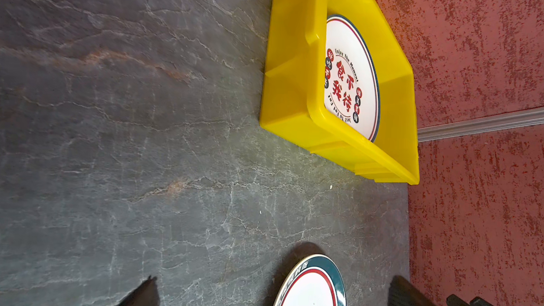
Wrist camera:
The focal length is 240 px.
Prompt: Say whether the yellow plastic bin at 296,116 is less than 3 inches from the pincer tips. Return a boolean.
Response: False

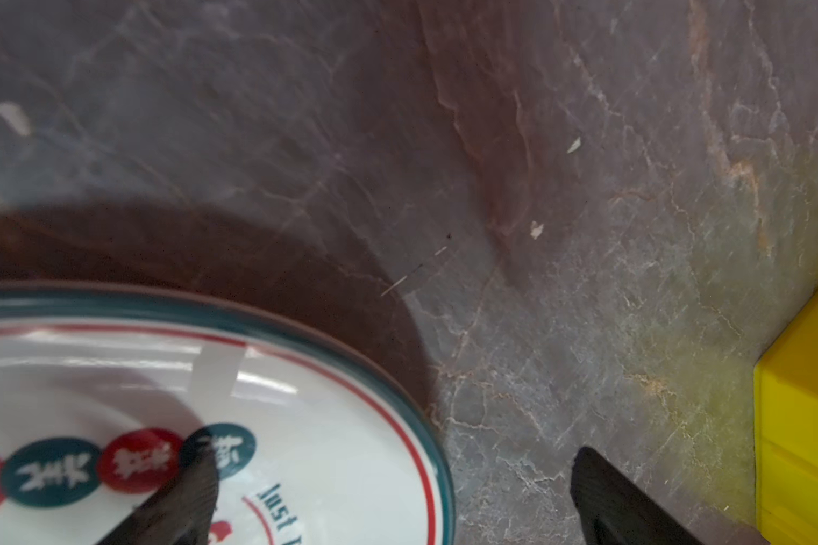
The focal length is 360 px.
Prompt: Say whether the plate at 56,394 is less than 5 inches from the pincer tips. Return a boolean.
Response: True

